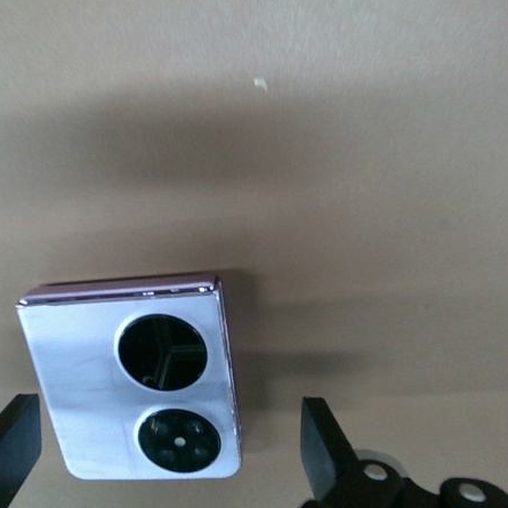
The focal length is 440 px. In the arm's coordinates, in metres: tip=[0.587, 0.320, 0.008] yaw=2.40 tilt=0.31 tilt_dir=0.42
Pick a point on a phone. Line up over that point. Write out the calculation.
Phone: at (131, 359)
Spot straight below the gripper: (172, 406)
Offset right in the image ≈ -0.012 m
Offset up in the image ≈ 0.025 m
Image right, in the arm's axes = (cos(yaw), sin(yaw)) = (cos(2.40), sin(2.40)) = (-0.737, 0.675)
Image up, in the arm's axes = (-sin(yaw), cos(yaw)) = (-0.675, -0.737)
Move = offset right × image right + offset up × image up = -0.012 × (-0.737, 0.675) + 0.025 × (-0.675, -0.737) = (-0.008, -0.027) m
New position = tip + move = (0.587, 0.320) + (-0.008, -0.027) = (0.579, 0.293) m
Distance to move = √((-0.008)² + (-0.027)²) = 0.028 m
Lined up before moving (within 0.02 m)? 0.028 ≥ 0.02, so no
